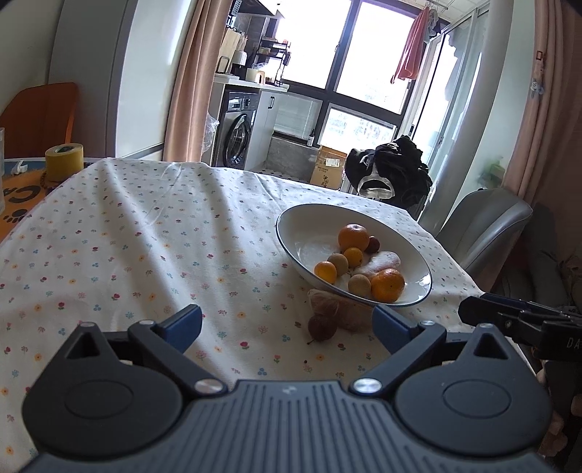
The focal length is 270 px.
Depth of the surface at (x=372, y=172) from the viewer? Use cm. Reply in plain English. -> I'd estimate 124.1 cm.
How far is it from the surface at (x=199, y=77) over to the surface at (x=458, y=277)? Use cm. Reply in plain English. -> 126.6 cm
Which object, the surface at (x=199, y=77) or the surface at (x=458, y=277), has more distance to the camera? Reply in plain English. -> That would be the surface at (x=199, y=77).
